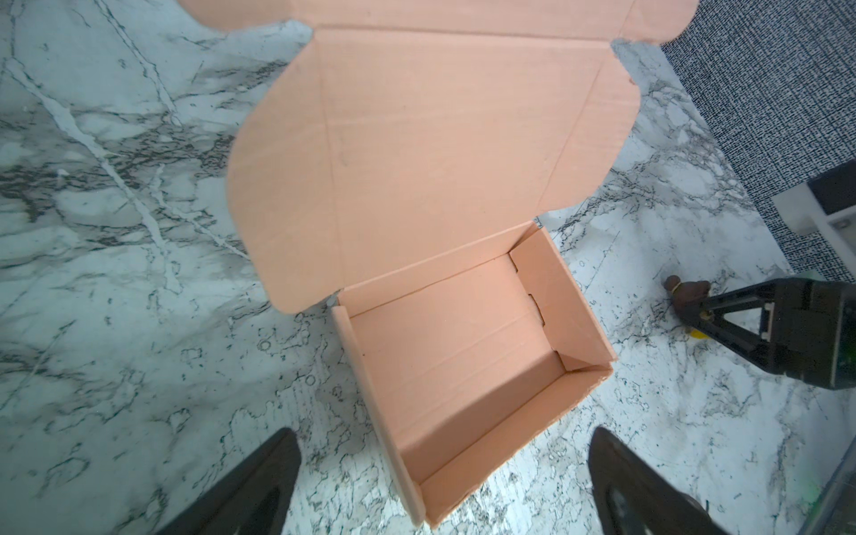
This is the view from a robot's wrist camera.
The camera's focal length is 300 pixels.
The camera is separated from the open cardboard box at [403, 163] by 4.4 in.
